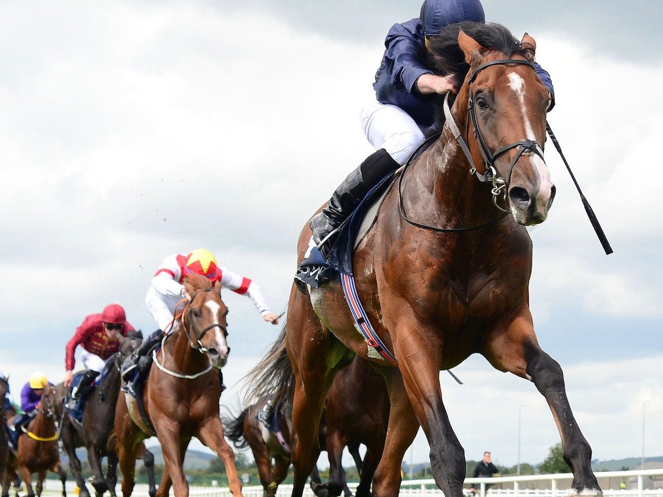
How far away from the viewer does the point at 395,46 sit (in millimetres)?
6416

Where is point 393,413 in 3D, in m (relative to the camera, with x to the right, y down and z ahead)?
(0.39, 1.05, 6.81)

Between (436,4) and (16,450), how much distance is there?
69.5ft

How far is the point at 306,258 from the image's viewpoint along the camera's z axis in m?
7.02

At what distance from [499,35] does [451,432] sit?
2.02 metres

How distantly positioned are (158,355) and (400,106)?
636 cm

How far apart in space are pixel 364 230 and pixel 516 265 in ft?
3.91

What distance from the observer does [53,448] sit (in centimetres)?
2344

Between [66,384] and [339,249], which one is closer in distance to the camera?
[339,249]

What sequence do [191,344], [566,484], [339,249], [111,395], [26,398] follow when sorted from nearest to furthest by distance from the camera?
1. [339,249]
2. [191,344]
3. [111,395]
4. [26,398]
5. [566,484]

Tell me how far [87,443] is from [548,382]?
480 inches

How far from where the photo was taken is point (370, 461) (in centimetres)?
1053

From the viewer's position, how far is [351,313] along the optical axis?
668 cm

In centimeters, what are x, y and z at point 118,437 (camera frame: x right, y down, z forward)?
(-269, 240, 1363)

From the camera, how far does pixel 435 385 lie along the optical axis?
537cm

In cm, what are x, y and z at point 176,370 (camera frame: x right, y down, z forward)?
(-172, 136, 1192)

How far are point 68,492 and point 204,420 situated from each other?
118 ft

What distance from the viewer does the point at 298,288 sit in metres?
7.77

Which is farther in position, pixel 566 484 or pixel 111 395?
pixel 566 484

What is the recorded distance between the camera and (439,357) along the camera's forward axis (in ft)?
18.0

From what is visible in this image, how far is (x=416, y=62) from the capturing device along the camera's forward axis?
6334mm

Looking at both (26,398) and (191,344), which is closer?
(191,344)

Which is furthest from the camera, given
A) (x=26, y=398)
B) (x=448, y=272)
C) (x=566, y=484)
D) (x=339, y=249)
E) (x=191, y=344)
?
(x=566, y=484)
